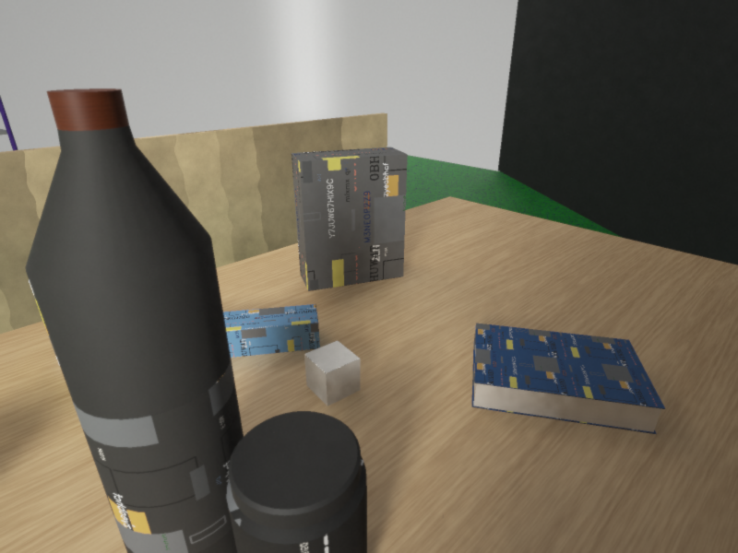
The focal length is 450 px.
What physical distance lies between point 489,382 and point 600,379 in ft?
0.372

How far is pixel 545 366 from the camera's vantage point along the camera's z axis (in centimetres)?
47.7

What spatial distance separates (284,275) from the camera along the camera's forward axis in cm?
75.8

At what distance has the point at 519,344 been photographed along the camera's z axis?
0.514 metres

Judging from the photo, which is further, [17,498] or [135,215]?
[17,498]

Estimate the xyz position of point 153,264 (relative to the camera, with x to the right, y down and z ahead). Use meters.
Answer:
(-0.101, -0.005, 0.212)

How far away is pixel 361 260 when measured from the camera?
2.334 ft

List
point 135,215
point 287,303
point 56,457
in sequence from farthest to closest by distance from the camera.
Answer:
point 287,303 > point 56,457 > point 135,215

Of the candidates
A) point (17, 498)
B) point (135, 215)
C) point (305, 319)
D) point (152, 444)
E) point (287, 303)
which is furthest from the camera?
point (287, 303)

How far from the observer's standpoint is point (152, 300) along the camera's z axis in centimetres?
21.5

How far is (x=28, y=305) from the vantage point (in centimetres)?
82.0

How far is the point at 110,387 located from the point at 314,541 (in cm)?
13.3

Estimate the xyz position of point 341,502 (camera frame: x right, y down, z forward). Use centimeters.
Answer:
(-1.5, 12.5, 25.0)

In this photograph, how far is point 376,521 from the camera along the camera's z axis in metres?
0.351

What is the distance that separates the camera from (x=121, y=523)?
280mm

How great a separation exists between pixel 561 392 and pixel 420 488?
0.557ft

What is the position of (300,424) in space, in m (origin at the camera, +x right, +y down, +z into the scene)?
(-0.044, 0.095, 0.292)

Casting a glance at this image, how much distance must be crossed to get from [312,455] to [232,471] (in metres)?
0.045

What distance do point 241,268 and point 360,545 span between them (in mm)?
577

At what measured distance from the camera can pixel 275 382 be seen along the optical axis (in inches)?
19.87

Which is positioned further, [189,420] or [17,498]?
[17,498]

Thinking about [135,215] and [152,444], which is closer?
[135,215]

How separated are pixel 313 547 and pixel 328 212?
0.482m
